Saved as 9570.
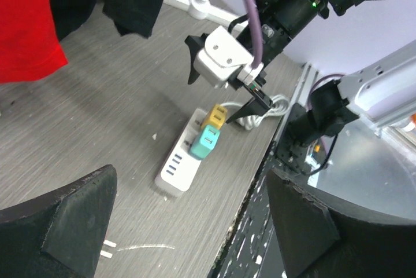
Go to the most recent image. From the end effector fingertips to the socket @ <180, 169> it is 0.235 m.
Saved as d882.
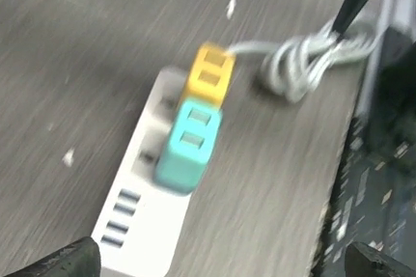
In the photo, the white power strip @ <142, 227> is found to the left of the gripper.
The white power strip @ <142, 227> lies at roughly 0.250 m from the camera.
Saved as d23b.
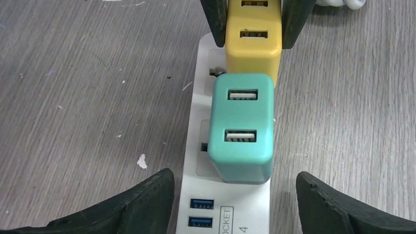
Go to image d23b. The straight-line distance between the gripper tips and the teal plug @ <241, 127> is 0.056 m.
